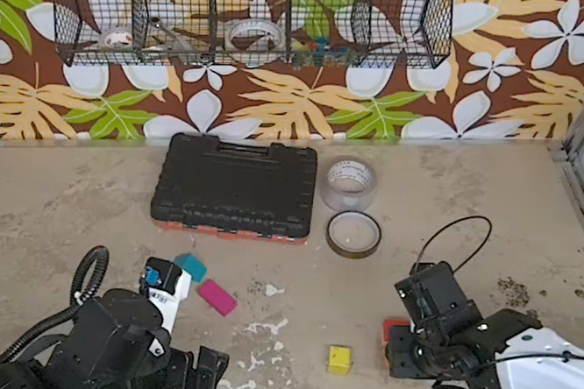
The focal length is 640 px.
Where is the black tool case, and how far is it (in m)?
(204, 183), 1.110 m
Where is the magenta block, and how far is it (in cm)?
(221, 300), 101.0 cm
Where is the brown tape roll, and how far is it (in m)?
(343, 254), 1.070 m
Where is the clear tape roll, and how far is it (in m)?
(348, 183), 1.165 m
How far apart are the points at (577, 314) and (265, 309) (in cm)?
48.7
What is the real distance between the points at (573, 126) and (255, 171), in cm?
63.3
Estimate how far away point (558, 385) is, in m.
0.559
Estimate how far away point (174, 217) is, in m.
1.062
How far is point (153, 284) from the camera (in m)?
0.631
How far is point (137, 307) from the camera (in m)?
0.553
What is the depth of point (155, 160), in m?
1.201
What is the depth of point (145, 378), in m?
0.603
